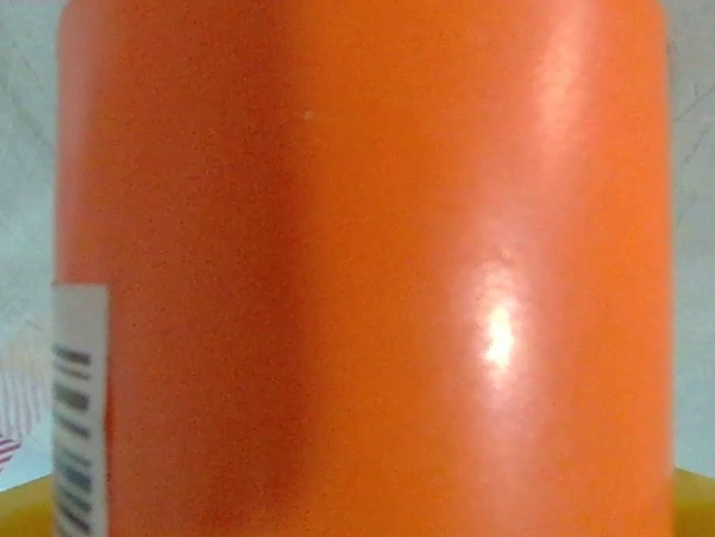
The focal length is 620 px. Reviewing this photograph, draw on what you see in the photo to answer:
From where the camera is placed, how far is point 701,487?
0.236 ft

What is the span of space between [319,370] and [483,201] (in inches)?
0.68

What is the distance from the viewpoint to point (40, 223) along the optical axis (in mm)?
207

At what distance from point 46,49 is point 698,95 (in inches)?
5.30

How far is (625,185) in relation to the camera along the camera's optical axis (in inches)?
2.03

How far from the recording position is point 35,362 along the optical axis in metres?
0.33

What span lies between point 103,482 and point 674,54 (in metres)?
0.09

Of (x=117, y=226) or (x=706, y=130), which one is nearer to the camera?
(x=117, y=226)

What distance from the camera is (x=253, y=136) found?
45 mm

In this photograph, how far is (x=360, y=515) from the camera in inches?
1.80

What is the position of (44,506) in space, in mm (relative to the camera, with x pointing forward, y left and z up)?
(71, 35, -27)

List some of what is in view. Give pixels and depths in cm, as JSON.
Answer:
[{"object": "white label", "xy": [81, 438], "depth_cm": 5.4}]

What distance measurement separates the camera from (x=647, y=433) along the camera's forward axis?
0.178 feet

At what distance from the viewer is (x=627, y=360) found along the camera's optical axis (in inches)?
2.04

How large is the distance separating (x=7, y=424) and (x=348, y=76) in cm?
53.0

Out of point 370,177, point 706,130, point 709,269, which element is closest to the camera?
point 370,177

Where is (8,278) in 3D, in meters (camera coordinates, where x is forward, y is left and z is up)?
(0.255, 0.143, -0.004)
